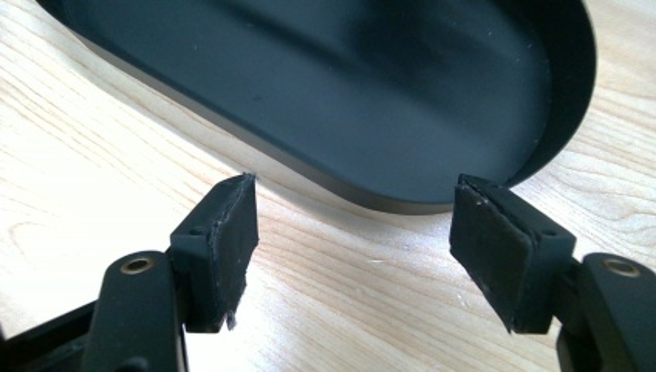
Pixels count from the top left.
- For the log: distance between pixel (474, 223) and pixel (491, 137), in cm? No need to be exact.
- 10 cm.
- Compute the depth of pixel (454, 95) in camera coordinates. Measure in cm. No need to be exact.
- 17 cm.
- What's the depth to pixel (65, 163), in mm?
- 168 mm.
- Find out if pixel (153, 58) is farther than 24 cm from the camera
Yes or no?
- No.
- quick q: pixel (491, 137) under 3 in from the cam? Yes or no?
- No.
